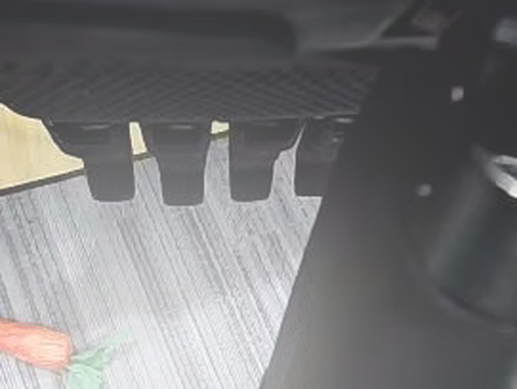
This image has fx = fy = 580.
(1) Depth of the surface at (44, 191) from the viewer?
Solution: 68 centimetres
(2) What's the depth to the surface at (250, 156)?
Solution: 15 centimetres
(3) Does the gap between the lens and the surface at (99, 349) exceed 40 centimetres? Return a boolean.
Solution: true
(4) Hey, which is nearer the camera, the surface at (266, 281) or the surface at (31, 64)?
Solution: the surface at (31, 64)
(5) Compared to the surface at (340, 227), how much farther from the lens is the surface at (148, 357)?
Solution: 57 centimetres
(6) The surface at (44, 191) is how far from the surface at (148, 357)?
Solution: 23 centimetres
